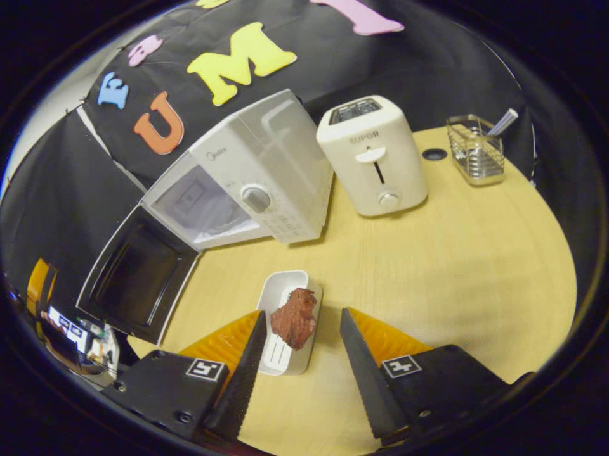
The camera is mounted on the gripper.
Operator: Can you tell how much farther the camera is from the point at <354, 173> than from the point at <379, 126> (centimeters)? Round it. Digits only.
Robot: 5
Operator: How far is the point at <175, 268> from where the picture was taken (centimeters)? Round it. Digits only.
Robot: 45
Operator: How much distance separates the camera from the point at <173, 171> (centimeters)? Round it. Digits only.
Robot: 30
Operator: Which has the lower depth value, the point at <286, 239> or the point at <353, 320>?
Robot: point at <353, 320>
Operator: Depth to the point at <275, 271>, please. (Unit: centimeters) Round it. Digits only.
Robot: 34
Operator: How far is the point at <175, 268> to the point at <275, 271> (centimeters)? Round it. Digits only.
Robot: 31
